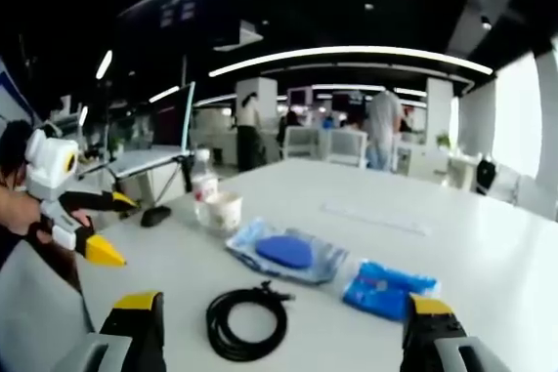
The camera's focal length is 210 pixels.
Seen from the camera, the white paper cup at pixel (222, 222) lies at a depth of 412 millimeters.
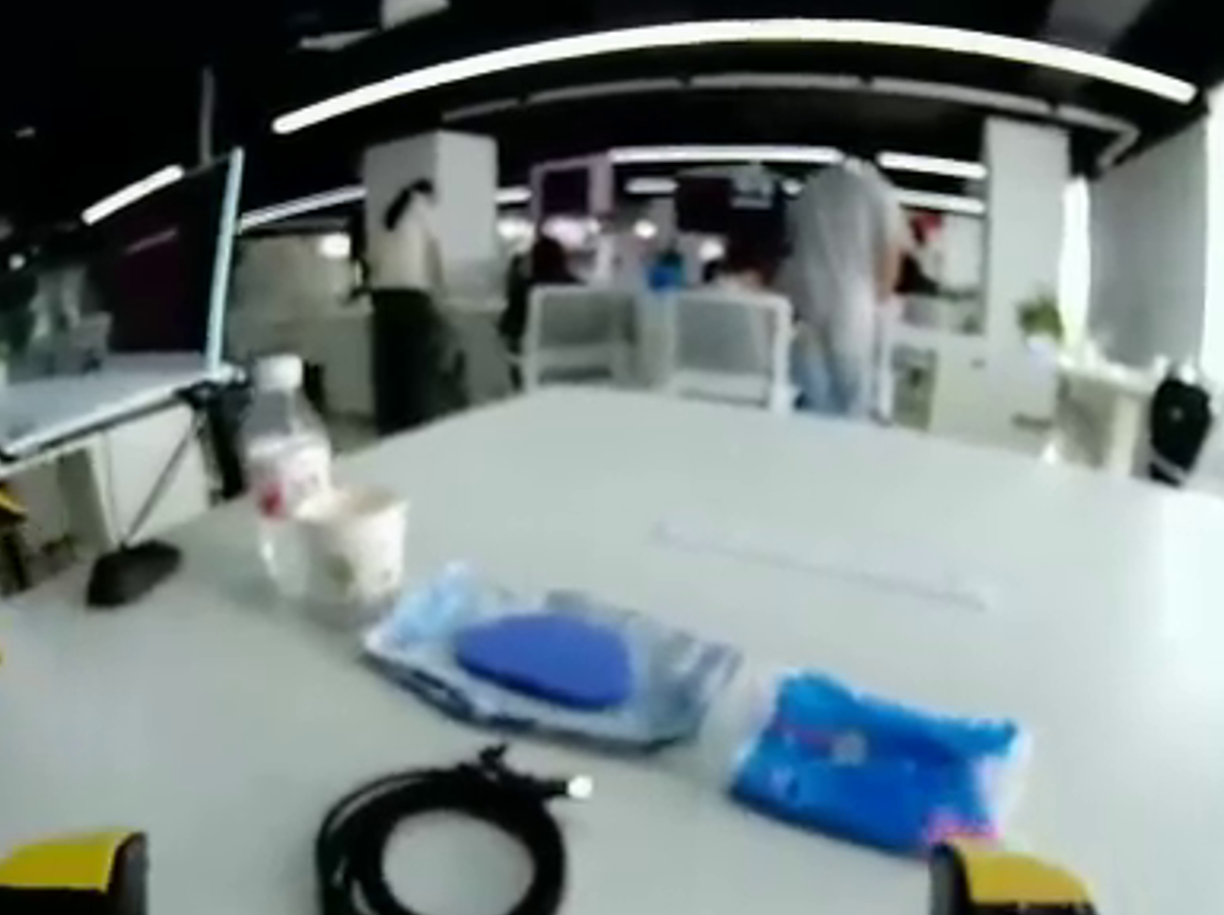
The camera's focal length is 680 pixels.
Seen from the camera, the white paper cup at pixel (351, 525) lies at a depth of 418 millimeters.
